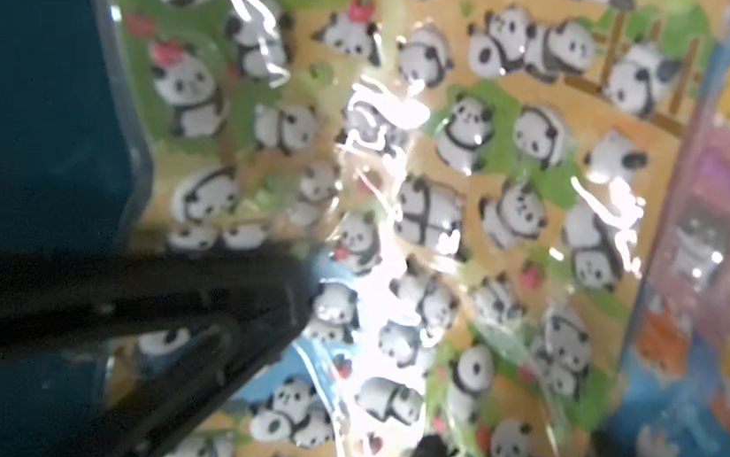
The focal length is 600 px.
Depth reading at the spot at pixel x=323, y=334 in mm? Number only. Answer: 114
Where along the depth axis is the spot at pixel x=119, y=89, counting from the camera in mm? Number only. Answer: 95
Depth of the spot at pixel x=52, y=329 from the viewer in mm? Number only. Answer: 93
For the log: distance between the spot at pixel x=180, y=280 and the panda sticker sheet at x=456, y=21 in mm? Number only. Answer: 54
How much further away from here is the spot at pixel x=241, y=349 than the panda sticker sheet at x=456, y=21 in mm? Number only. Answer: 27
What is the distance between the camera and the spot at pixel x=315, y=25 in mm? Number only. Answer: 89
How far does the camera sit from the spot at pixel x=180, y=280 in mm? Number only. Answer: 99
